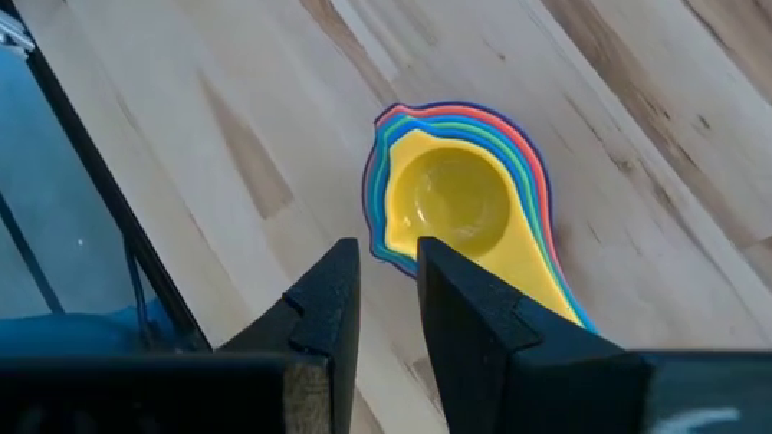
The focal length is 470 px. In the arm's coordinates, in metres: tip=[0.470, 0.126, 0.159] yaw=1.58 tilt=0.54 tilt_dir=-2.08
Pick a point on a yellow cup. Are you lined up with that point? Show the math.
Yellow cup: at (455, 204)
Spot straight below the gripper: (480, 201)
Offset right in the picture ~ -0.011 m
Offset up in the picture ~ -0.002 m
Picture right, in the arm's axes = (cos(yaw), sin(yaw)) = (cos(1.58), sin(1.58)) = (-0.009, 1.000)
Picture up, in the arm's axes = (-sin(yaw), cos(yaw)) = (-1.000, -0.009)
Move = offset right * picture right + offset up * picture up = -0.011 * (-0.009, 1.000) + (-0.002) * (-1.000, -0.009) = (0.002, -0.011) m
Target = tip + move = (0.470, 0.126) + (0.002, -0.011) = (0.472, 0.115) m
Distance to move = sqrt(0.002**2 + (-0.011)**2) = 0.011 m
Lined up (within 0.02 m)? 0.011 < 0.02, so yes
